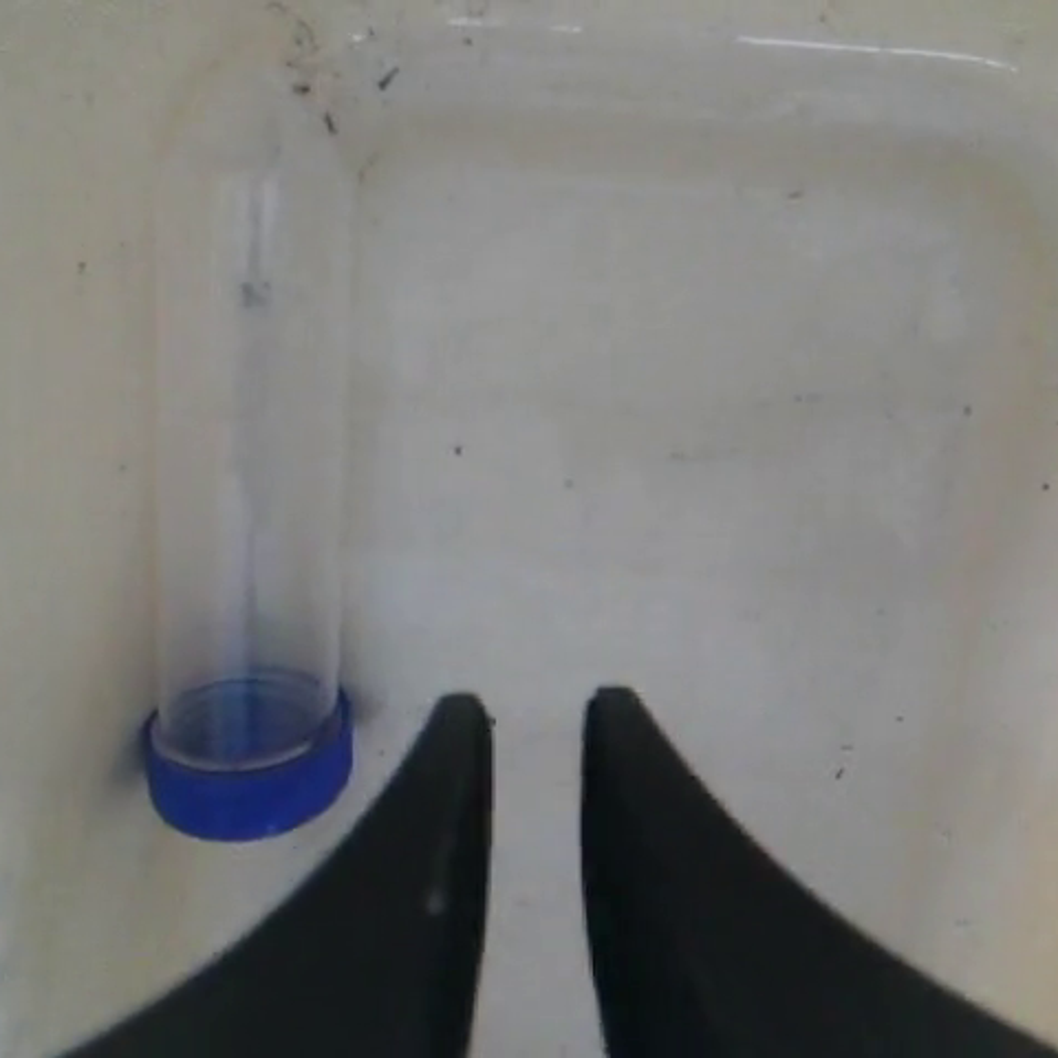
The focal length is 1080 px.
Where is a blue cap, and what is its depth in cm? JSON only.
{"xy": [203, 803], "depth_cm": 17.6}
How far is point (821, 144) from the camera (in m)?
0.156
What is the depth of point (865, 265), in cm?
16.1
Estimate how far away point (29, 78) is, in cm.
12.8
